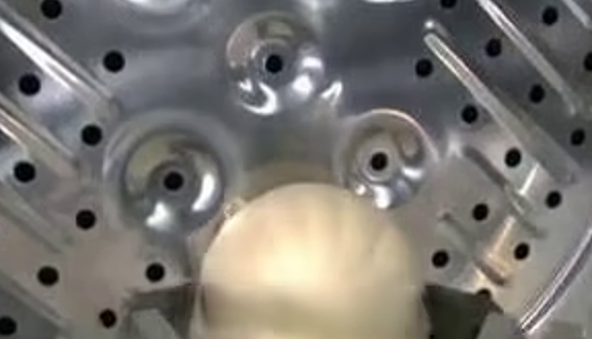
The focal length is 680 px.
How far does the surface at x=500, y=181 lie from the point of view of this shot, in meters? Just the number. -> 0.252
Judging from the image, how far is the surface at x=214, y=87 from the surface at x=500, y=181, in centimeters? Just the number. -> 11.0
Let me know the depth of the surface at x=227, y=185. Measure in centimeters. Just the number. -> 23.3
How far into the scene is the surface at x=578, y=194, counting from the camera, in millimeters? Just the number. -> 253
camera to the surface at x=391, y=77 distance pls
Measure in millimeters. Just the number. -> 237
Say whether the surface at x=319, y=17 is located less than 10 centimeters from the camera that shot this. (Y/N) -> N
